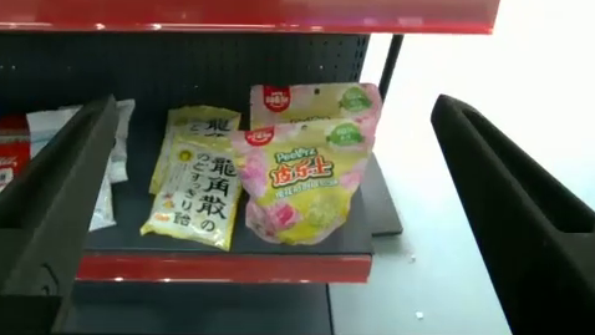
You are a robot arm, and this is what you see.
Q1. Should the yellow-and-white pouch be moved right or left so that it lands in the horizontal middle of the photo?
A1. Right

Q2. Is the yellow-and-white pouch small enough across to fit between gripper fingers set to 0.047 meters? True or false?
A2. False

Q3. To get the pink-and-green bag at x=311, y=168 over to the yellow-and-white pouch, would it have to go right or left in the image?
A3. Left

